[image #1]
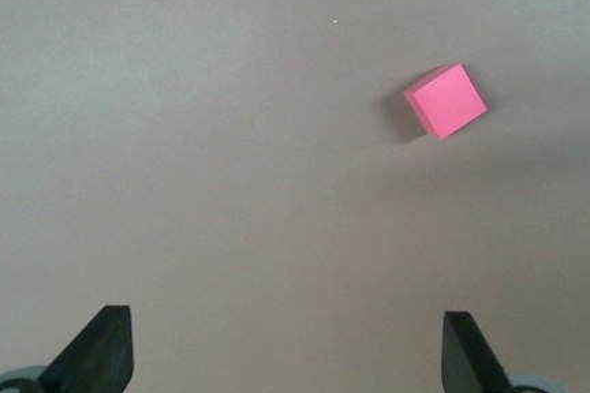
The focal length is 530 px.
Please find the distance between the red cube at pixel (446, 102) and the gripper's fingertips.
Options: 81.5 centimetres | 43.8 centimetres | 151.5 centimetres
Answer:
43.8 centimetres
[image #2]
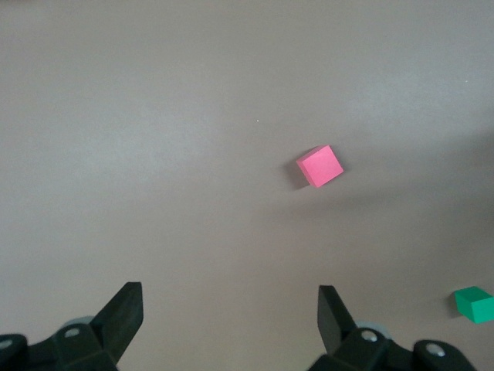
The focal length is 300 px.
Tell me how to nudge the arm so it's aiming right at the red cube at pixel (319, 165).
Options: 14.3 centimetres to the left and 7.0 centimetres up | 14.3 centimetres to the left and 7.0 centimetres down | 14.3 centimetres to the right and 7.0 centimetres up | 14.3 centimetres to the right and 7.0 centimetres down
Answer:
14.3 centimetres to the right and 7.0 centimetres up
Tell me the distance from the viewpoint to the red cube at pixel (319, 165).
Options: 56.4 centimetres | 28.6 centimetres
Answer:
56.4 centimetres
